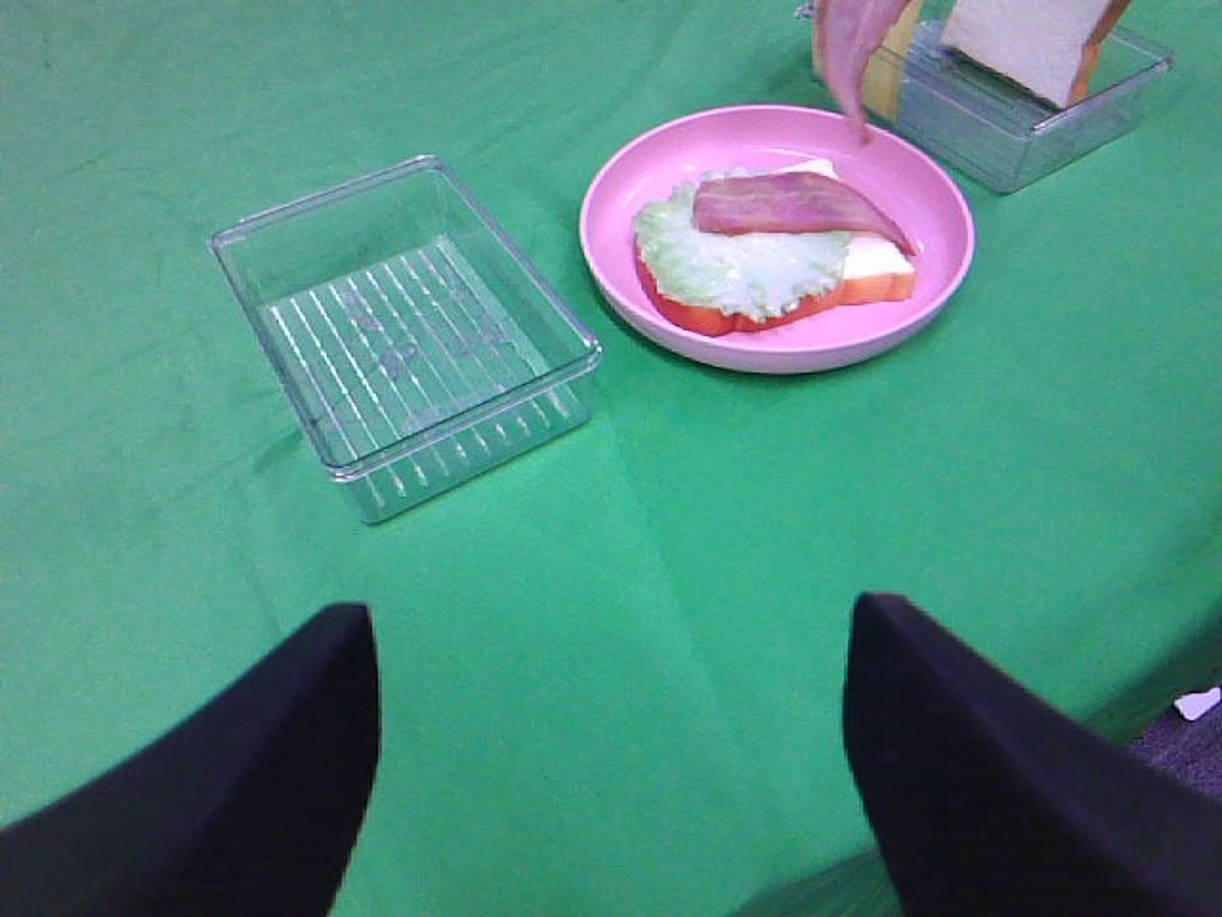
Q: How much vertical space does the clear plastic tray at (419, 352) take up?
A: 5.1 cm.
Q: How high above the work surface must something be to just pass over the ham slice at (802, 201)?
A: 3.6 cm.
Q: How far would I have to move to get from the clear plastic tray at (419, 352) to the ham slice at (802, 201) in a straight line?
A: 22.4 cm.
